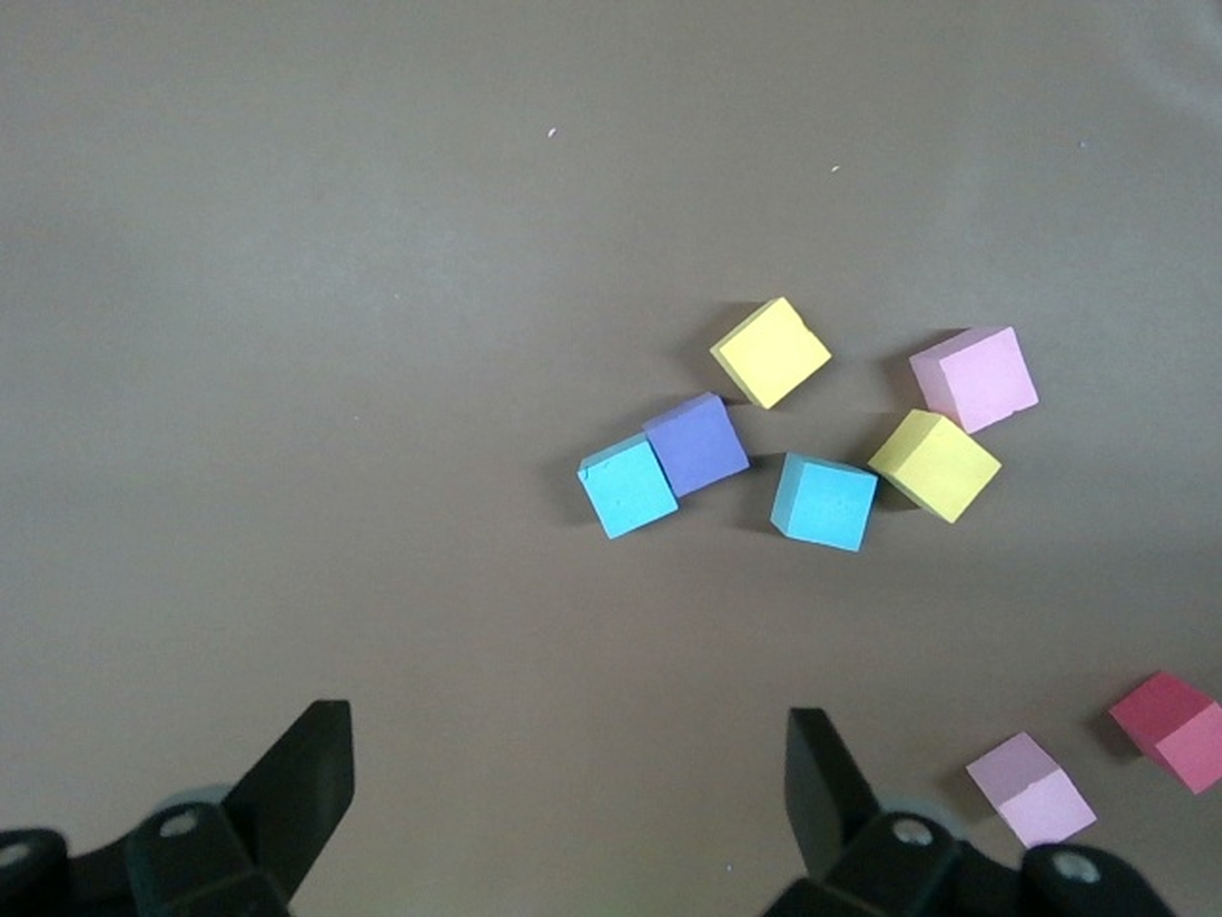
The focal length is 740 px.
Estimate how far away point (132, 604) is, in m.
0.647
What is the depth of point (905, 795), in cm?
67.5
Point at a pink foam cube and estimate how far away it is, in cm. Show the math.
Position in the image: (974, 377)
Edges: (956, 335), (994, 422)
Apparent size = √((994 - 956)² + (422 - 335)²) = 95 px
Physical size ≈ 7.5 cm
Distance = focal length × physical size / apparent size = 740 × 7.5 / 95 = 58.4 cm
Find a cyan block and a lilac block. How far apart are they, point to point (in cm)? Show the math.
Cyan block: pixel (625, 486), depth ≈ 56.8 cm
Lilac block: pixel (694, 438), depth ≈ 56.5 cm
Difference across the image ≈ 6.4 cm
Depth difference = 56.8 - 56.5 = 0.3 cm
Total distance = √(difference across the image² + depth difference²) = √(6.4² + 0.3²) = 6.4 cm
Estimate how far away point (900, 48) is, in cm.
57.6
